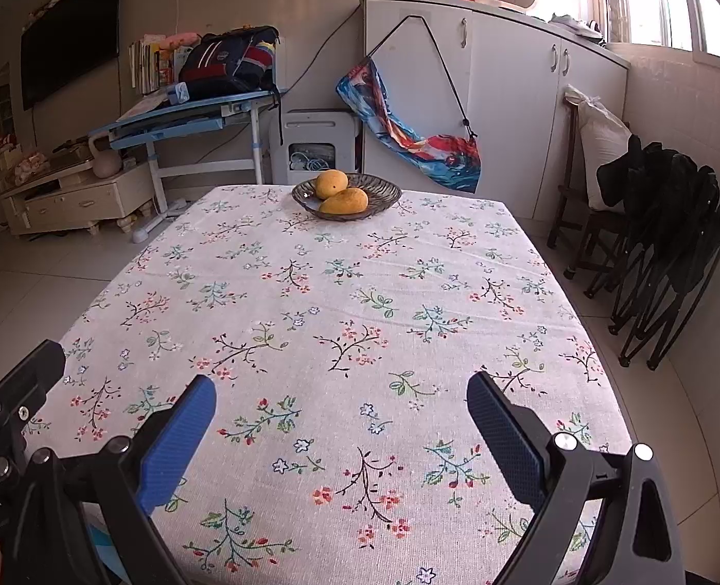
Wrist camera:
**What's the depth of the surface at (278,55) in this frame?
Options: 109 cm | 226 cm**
109 cm

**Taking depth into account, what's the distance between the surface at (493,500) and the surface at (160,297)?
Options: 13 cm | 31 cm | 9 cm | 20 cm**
31 cm

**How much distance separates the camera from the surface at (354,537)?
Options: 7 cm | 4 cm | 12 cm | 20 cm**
12 cm

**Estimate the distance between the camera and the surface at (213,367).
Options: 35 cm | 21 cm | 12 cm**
21 cm

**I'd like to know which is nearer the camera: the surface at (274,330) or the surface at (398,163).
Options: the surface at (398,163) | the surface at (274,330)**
the surface at (274,330)

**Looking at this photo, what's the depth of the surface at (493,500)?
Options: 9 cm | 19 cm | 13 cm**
13 cm

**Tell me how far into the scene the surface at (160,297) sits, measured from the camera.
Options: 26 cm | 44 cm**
26 cm

